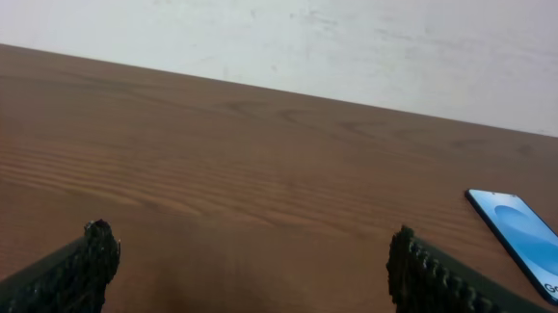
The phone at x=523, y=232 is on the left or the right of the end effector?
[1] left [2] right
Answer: [2]
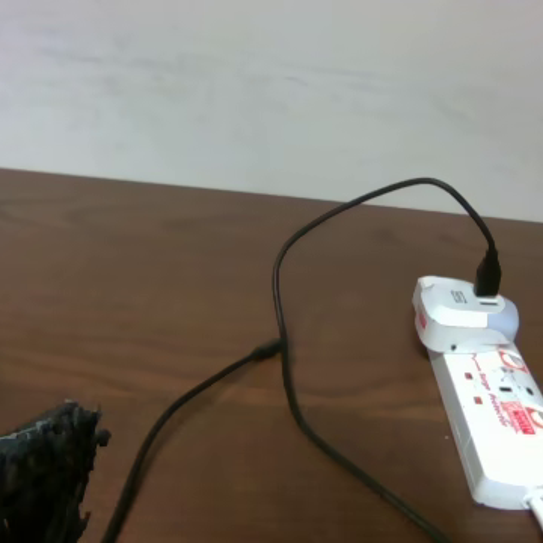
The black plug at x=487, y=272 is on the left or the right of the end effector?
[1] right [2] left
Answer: [1]
